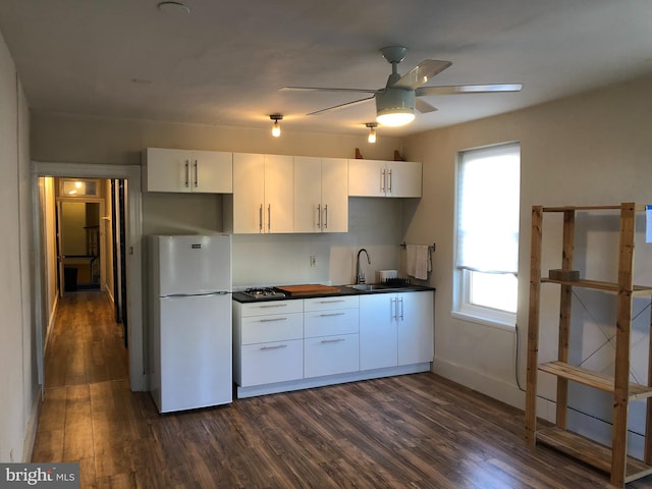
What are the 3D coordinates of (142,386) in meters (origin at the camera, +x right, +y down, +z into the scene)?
(-1.70, 1.32, 4.78)

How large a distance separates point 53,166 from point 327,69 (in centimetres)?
270

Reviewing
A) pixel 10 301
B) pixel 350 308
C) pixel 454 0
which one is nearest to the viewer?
pixel 454 0

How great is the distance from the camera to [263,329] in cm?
460

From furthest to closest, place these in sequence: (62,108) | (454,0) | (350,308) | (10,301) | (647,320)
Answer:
(350,308)
(62,108)
(647,320)
(10,301)
(454,0)

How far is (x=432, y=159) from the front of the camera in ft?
17.4

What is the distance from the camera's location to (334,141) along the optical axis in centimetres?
544

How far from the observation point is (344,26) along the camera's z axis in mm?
2377

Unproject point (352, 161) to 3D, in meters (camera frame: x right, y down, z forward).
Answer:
(0.27, -0.84, 5.20)

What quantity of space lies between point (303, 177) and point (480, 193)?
1.67m

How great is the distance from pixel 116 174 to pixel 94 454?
2.35 m

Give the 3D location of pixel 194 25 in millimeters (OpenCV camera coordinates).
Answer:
(-607, -1006, 2375)

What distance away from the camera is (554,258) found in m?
3.95

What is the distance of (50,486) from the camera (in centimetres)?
257

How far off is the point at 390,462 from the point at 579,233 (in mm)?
2107

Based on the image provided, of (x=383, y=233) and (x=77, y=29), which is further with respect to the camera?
(x=383, y=233)

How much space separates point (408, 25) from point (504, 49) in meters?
0.66

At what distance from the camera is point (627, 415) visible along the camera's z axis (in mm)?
3049

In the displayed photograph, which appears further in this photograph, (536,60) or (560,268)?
(560,268)

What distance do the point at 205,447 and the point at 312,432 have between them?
2.58 ft

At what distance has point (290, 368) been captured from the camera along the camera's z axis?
4715 millimetres

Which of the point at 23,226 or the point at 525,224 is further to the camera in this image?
the point at 525,224

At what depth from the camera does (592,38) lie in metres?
2.54
